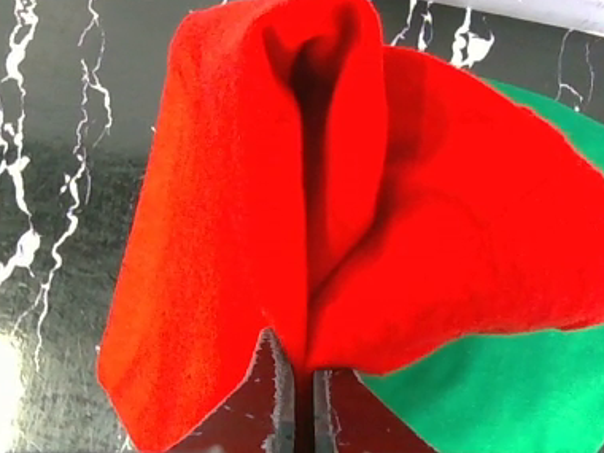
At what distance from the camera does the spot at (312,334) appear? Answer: About 12.3 centimetres.
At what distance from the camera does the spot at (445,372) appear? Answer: About 29.5 centimetres.
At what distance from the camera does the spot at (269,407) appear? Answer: About 9.6 centimetres.
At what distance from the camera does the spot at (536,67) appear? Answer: About 37.2 centimetres.
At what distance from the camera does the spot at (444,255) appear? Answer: About 13.8 centimetres.
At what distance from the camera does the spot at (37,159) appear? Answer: About 36.2 centimetres.
